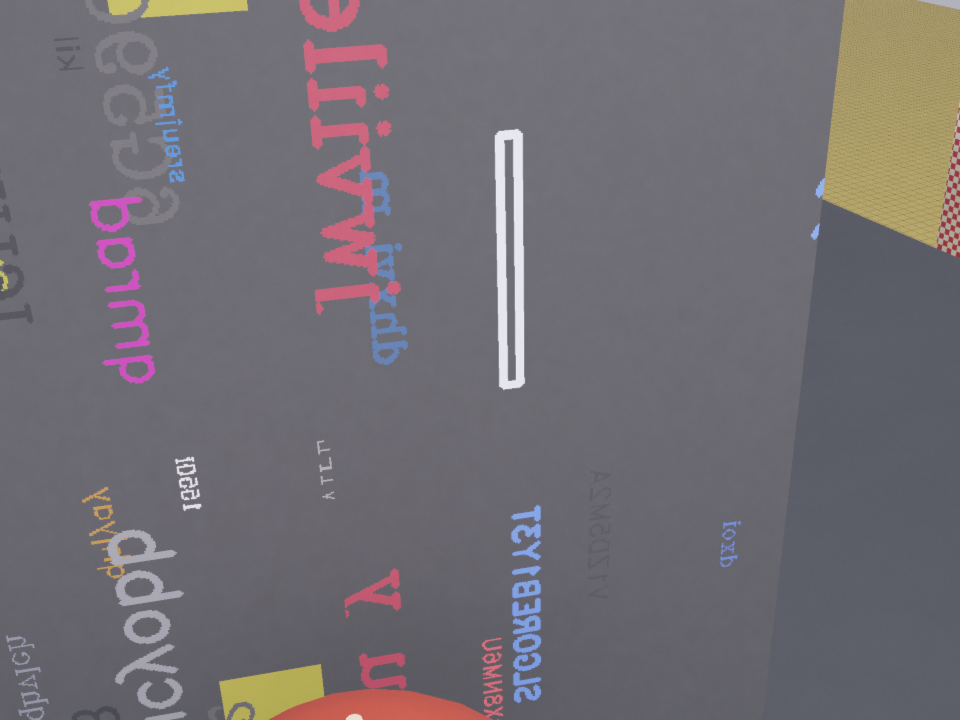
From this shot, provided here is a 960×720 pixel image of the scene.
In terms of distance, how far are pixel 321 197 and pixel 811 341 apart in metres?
0.305

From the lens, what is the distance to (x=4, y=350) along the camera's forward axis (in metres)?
0.202

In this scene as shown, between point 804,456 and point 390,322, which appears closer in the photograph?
point 390,322

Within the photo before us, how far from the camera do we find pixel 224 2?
7.28 inches

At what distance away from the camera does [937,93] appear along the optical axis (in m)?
4.119

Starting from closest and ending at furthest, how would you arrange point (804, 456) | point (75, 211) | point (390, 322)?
point (75, 211), point (390, 322), point (804, 456)

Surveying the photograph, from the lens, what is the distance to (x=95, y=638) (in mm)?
232

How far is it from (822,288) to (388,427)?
0.328 meters

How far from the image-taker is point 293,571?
9.27 inches

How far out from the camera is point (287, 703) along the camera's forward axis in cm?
25.0

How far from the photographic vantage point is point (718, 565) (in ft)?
0.853

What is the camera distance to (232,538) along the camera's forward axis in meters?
0.229

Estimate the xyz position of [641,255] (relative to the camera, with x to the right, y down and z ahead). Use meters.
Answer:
(0.030, -0.019, 0.221)

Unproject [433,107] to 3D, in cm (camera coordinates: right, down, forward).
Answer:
(-0.8, -4.2, 20.0)

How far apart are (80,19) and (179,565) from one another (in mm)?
103

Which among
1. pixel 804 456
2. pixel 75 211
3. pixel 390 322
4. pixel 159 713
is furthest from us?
pixel 804 456

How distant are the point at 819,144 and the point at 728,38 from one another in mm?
28

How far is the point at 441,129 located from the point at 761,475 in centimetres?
10.4

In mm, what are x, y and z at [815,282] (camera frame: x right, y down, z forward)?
(144, -33, 513)

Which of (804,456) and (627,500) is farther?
(804,456)

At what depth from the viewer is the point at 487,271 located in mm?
216

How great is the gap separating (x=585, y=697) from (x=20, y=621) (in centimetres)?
12.1

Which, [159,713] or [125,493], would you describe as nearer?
[125,493]
